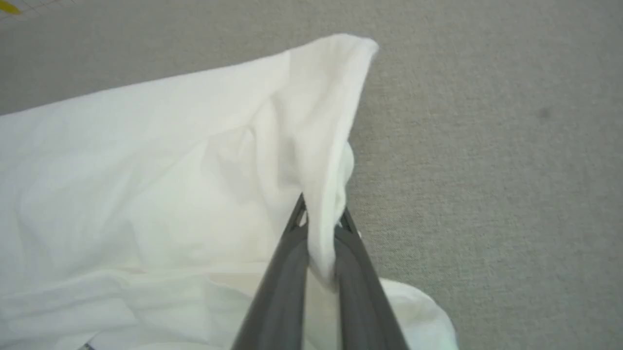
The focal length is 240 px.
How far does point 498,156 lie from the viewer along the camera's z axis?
16.4 cm

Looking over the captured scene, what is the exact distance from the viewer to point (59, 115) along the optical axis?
0.190 meters

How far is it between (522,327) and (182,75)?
295 mm

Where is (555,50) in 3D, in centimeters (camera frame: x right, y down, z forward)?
(19.4, -9.8, 17.9)

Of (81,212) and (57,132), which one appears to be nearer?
(81,212)

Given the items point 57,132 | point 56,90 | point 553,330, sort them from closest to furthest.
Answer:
point 553,330, point 57,132, point 56,90

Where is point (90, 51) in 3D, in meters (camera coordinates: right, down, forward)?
(-0.220, -0.123, 0.228)

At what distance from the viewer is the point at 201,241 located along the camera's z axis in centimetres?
15.0

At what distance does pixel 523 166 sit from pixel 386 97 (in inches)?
4.17

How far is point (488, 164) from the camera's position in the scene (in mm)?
163

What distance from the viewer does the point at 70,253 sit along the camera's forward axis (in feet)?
0.504

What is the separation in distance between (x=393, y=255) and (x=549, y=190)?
0.113 meters

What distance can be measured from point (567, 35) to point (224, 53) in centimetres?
28.2

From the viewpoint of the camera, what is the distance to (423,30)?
19.7cm

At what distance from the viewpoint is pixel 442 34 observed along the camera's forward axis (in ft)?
0.637

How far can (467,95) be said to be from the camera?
0.587ft

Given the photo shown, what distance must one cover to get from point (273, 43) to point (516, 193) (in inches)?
8.28

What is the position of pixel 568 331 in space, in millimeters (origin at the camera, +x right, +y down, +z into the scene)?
(153, 94, 131)

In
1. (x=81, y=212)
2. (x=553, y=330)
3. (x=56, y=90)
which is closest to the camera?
(x=553, y=330)

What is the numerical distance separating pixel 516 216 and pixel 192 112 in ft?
0.771

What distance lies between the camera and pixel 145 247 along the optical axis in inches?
5.99

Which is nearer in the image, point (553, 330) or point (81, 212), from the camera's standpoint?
point (553, 330)
